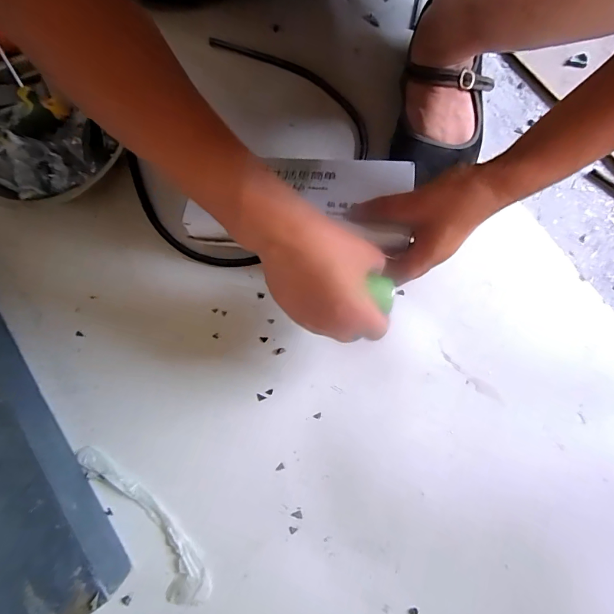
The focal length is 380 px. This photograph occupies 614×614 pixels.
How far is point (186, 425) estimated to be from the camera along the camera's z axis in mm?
394

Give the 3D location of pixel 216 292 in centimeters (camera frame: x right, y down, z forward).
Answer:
(-9.9, -1.6, 41.9)

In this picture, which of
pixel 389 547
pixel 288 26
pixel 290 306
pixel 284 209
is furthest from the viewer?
pixel 288 26

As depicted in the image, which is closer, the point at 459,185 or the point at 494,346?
the point at 459,185

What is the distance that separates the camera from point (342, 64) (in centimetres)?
47.3

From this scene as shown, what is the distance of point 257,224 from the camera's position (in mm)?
242

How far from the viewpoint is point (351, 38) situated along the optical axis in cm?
47.6

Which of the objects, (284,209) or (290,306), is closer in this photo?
(284,209)

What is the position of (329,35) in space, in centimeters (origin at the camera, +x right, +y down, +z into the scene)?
(2.8, -34.4, 47.4)

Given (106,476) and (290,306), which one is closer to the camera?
(290,306)

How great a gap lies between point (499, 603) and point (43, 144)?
2.089 ft

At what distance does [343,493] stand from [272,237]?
280 mm

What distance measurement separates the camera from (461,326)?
42.1cm

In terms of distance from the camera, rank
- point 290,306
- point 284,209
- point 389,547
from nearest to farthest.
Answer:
point 284,209 < point 290,306 < point 389,547

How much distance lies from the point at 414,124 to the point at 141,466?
1.499 ft

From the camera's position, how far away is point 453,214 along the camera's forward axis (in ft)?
0.99

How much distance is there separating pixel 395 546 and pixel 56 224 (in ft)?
1.64

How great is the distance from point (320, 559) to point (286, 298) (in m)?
0.27

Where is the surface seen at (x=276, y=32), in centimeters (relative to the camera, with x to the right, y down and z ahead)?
(-3.8, -34.8, 47.5)

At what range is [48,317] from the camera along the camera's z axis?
0.41m

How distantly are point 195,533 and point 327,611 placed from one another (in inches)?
5.90

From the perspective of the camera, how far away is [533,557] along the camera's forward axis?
37.3 centimetres

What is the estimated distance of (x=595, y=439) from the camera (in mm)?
394
